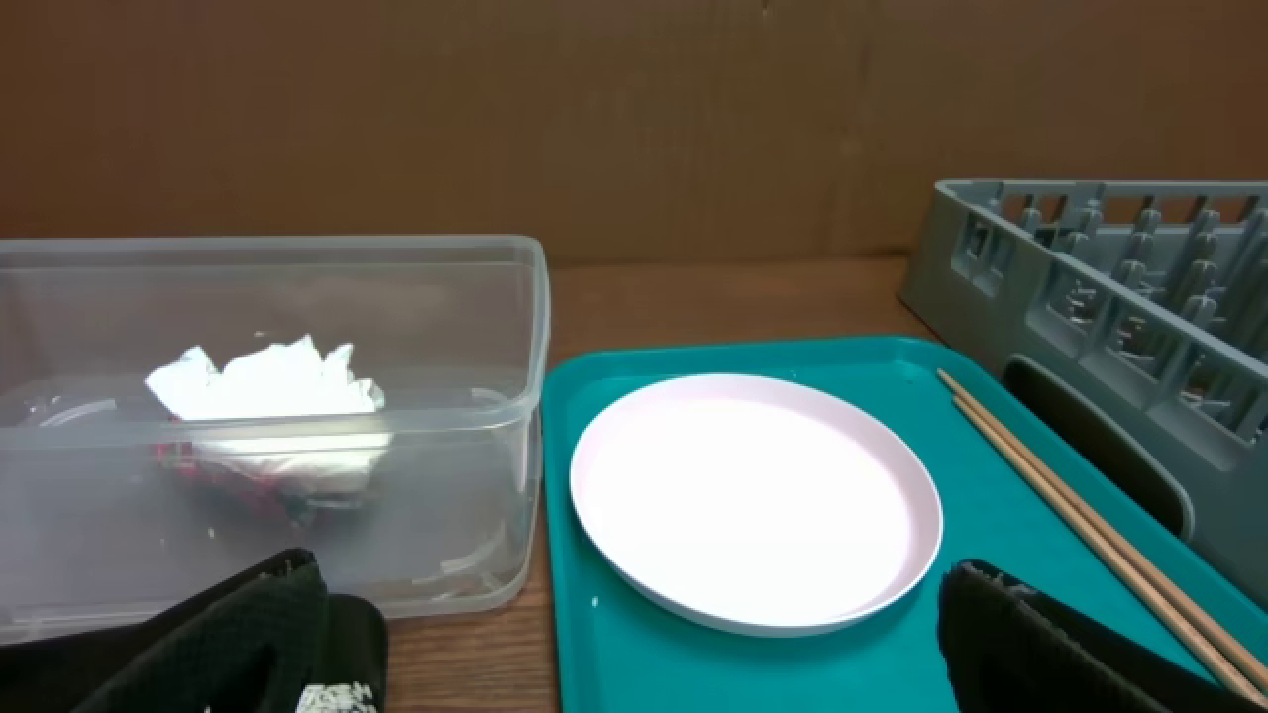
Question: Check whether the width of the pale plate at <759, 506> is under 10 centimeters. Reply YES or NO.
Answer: NO

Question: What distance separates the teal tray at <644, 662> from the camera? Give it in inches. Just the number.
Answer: 10.3

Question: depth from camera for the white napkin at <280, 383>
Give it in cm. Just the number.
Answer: 32.7

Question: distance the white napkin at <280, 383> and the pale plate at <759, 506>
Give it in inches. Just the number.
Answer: 10.1

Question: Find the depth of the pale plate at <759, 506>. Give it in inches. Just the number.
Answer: 13.3

